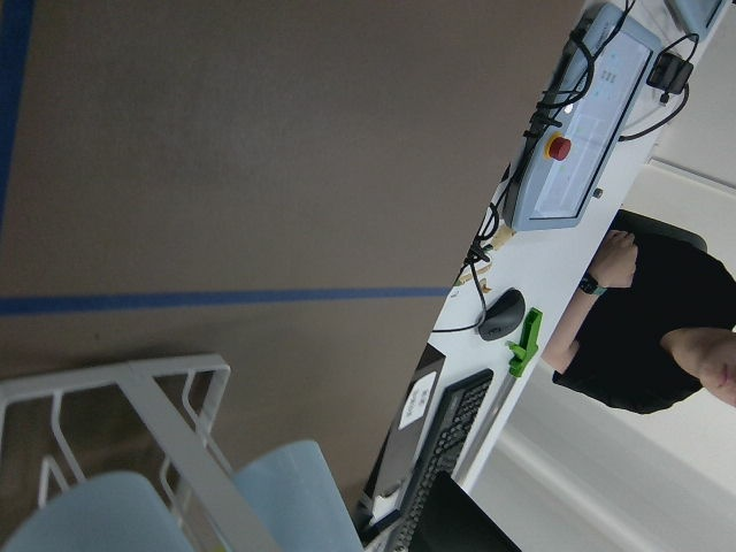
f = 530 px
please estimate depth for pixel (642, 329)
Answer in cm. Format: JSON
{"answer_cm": 129.0}
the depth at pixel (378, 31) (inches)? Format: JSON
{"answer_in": 12.6}
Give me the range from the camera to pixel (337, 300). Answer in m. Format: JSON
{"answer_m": 0.423}
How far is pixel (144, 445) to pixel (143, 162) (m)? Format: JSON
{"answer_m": 0.196}
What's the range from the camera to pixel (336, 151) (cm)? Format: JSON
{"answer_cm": 34.5}
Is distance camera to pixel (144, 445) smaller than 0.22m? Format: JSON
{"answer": false}
